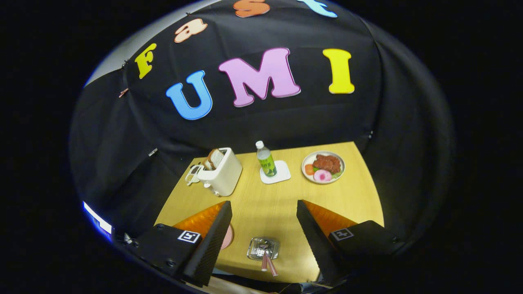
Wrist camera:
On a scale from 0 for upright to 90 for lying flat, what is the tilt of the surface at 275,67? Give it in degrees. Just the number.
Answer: 1
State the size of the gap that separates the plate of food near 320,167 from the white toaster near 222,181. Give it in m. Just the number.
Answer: 0.300
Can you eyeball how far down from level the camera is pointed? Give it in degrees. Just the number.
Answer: 34
